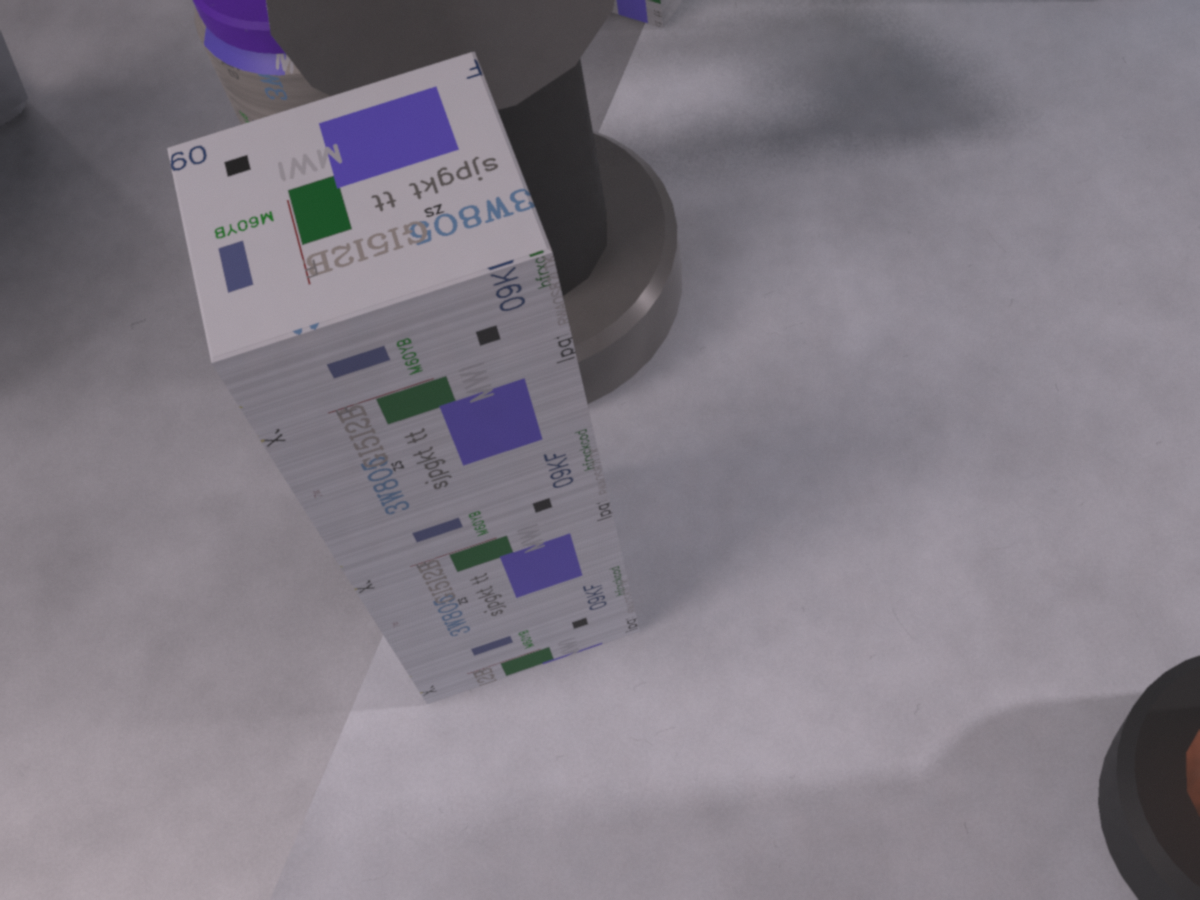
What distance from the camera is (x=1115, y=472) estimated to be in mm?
470

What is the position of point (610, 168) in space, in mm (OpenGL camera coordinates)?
(4, 104, -518)

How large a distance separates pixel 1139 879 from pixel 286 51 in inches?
12.56

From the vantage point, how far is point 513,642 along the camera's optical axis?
17.23 inches

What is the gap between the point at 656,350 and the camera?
1.677ft

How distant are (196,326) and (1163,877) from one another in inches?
15.29

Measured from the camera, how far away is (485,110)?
0.31m

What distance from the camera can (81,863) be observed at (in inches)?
17.46

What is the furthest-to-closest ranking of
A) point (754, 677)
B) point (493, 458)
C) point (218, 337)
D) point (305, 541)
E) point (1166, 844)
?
point (305, 541), point (754, 677), point (1166, 844), point (493, 458), point (218, 337)

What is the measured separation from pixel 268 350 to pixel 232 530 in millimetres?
226

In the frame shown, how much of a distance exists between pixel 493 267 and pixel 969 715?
23.2cm

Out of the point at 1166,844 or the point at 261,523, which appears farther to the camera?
the point at 261,523

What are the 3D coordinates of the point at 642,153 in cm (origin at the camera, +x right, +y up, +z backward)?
(1.7, 11.9, -56.6)

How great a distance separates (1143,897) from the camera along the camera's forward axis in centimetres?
39.4

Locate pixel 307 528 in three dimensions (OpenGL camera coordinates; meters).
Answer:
(-0.103, -0.028, -0.496)

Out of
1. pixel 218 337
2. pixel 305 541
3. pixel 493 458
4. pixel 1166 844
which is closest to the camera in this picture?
pixel 218 337

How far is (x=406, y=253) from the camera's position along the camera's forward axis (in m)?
0.29

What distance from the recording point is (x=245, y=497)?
50.5 cm

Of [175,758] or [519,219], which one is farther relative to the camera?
[175,758]

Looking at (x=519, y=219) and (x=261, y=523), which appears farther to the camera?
(x=261, y=523)

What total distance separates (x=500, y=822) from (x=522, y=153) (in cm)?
20.5

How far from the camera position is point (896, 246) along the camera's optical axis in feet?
1.73

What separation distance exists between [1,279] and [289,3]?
28.6 centimetres
